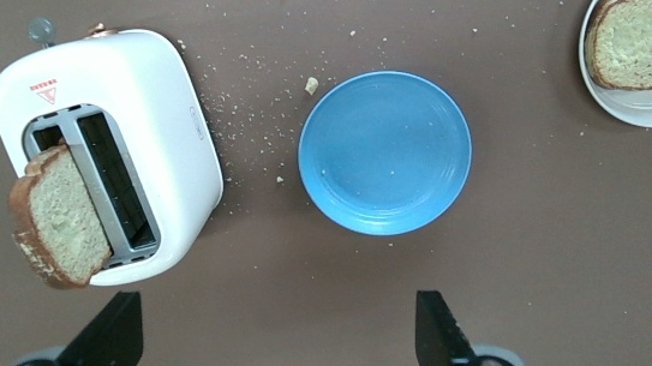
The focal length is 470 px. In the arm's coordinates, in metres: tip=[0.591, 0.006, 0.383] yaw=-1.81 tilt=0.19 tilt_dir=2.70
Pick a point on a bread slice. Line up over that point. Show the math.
Bread slice: at (59, 234)
Spot straight below the gripper: (313, 87)
Offset right in the picture ≈ -0.192 m
Offset up in the picture ≈ -0.073 m
Picture right, in the arm's axes = (cos(yaw), sin(yaw)) = (cos(-1.81), sin(-1.81)) = (-0.237, -0.972)
Picture up, in the arm's axes = (-sin(yaw), cos(yaw)) = (0.972, -0.237)
Move = offset right × picture right + offset up × picture up = -0.192 × (-0.237, -0.972) + (-0.073) × (0.972, -0.237) = (-0.025, 0.204) m
Target = tip + move = (0.591, 0.006) + (-0.025, 0.204) = (0.566, 0.210) m
Distance to move = √((-0.025)² + 0.204²) = 0.206 m
Lined up to begin with (within 0.02 m)? 0.206 ≥ 0.02, so no
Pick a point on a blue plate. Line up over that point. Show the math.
Blue plate: at (384, 150)
Spot straight below the gripper: (313, 87)
Offset right in the picture ≈ 0.083 m
Offset up in the picture ≈ -0.075 m
Picture right, in the arm's axes = (cos(yaw), sin(yaw)) = (cos(-1.81), sin(-1.81)) = (-0.237, -0.972)
Picture up, in the arm's axes = (-sin(yaw), cos(yaw)) = (0.972, -0.237)
Move = offset right × picture right + offset up × picture up = 0.083 × (-0.237, -0.972) + (-0.075) × (0.972, -0.237) = (-0.093, -0.063) m
Target = tip + move = (0.591, 0.006) + (-0.093, -0.063) = (0.498, -0.057) m
Distance to move = √((-0.093)² + (-0.063)²) = 0.112 m
Lined up to begin with (within 0.02 m)? 0.112 ≥ 0.02, so no
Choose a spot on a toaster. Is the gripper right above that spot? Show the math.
Toaster: at (109, 93)
Spot straight below the gripper: (313, 87)
Offset right in the picture ≈ -0.162 m
Offset up in the picture ≈ 0.028 m
Picture right, in the arm's axes = (cos(yaw), sin(yaw)) = (cos(-1.81), sin(-1.81)) = (-0.237, -0.972)
Picture up, in the arm's axes = (-sin(yaw), cos(yaw)) = (0.972, -0.237)
Move = offset right × picture right + offset up × picture up = -0.162 × (-0.237, -0.972) + 0.028 × (0.972, -0.237) = (0.066, 0.151) m
Target = tip + move = (0.591, 0.006) + (0.066, 0.151) = (0.657, 0.157) m
Distance to move = √(0.066² + 0.151²) = 0.165 m
Lined up (within 0.02 m)? 0.165 ≥ 0.02, so no
